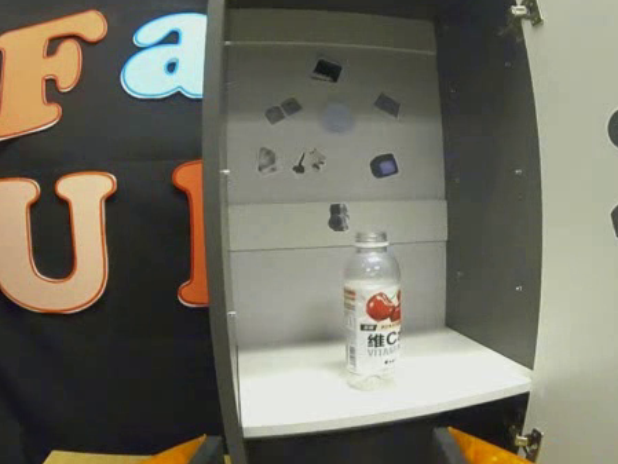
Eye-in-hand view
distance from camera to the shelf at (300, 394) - 509 millimetres
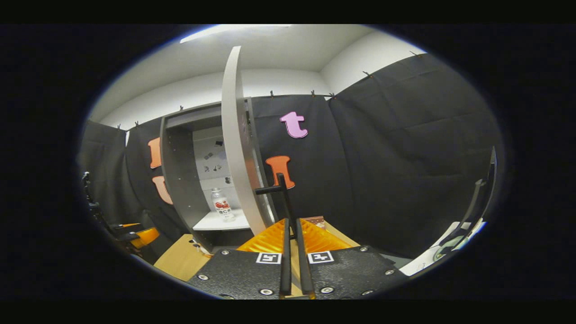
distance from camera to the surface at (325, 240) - 87 millimetres
